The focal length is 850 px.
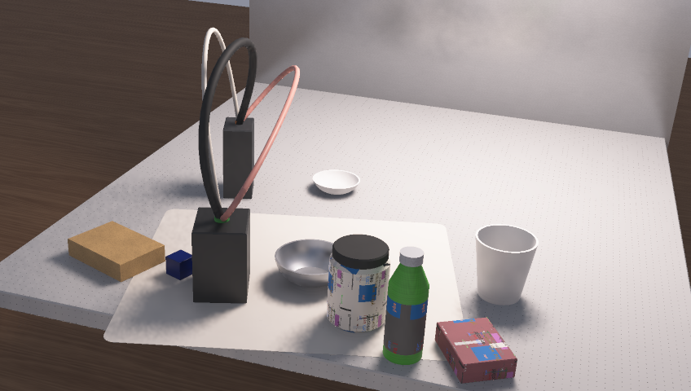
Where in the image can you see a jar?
[358, 283]

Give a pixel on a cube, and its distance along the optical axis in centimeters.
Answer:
[179, 265], 124.1 centimeters

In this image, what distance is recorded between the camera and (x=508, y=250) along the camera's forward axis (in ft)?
4.180

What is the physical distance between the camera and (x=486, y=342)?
43.05 inches

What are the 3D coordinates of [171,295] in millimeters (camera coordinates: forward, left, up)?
(1215, 249, -143)

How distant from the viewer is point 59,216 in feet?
9.257

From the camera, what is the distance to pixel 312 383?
6.787ft

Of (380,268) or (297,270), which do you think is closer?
(380,268)

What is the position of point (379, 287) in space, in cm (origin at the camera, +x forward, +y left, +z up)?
(112.6, -4.5, -12.3)

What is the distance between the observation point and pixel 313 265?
4.277 feet

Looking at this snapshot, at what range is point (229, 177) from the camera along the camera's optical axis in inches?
59.28

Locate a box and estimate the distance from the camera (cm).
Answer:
[116, 251], 126.4 cm

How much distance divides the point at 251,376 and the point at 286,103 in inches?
39.04

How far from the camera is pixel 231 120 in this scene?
1516 mm

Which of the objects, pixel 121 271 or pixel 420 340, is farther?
pixel 121 271

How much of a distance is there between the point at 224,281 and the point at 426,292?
300mm

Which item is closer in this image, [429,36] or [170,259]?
[170,259]

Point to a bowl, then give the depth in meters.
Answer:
[336, 182], 1.604 meters

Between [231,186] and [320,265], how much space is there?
0.295 m

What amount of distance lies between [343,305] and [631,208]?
0.705 metres

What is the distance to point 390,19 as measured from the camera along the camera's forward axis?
79.36 inches
